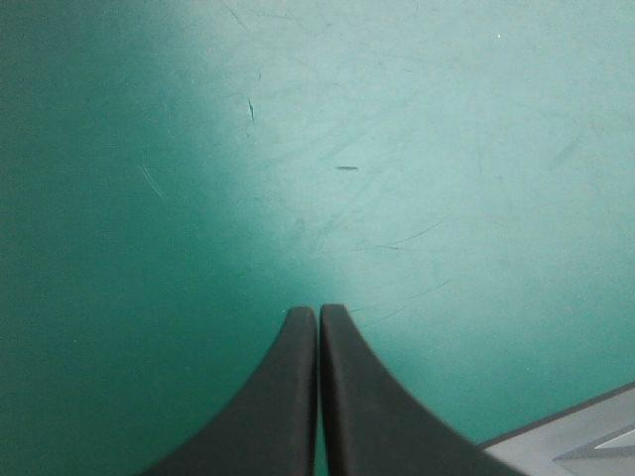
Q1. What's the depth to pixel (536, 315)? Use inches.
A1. 8.2 inches

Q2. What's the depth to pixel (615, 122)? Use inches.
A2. 8.6 inches

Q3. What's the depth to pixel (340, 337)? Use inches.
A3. 3.9 inches

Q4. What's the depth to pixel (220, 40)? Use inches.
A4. 8.4 inches

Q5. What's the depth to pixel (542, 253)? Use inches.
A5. 8.3 inches

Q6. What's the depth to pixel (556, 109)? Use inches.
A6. 8.6 inches

